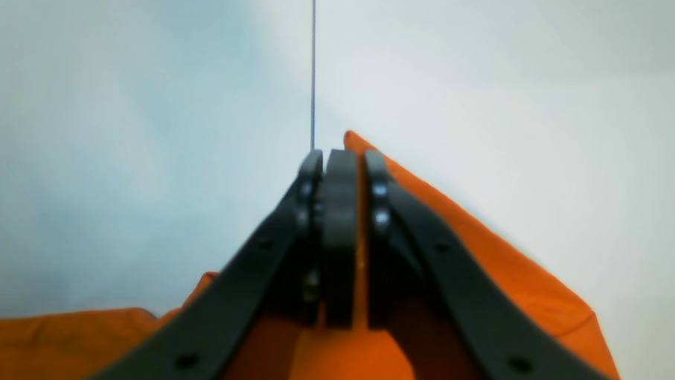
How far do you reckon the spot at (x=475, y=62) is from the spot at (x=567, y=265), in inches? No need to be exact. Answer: around 4 inches
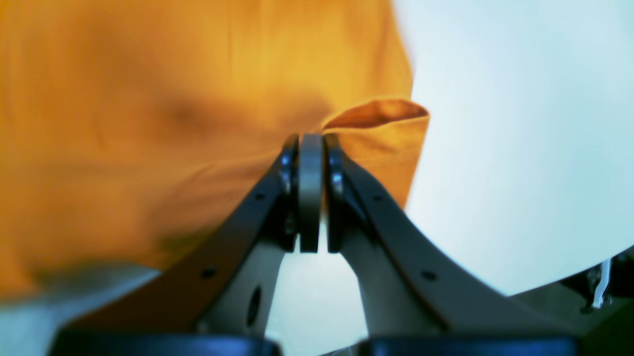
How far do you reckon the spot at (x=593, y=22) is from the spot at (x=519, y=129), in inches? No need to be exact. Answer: around 5 inches
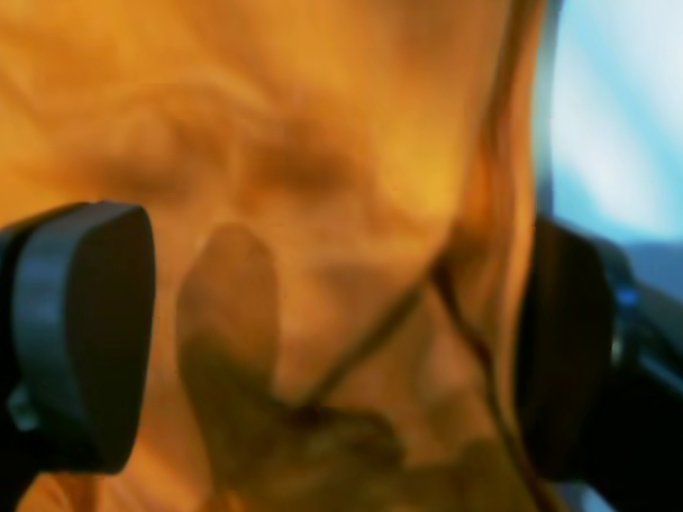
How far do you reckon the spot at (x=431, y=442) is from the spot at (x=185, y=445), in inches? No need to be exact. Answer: around 2 inches
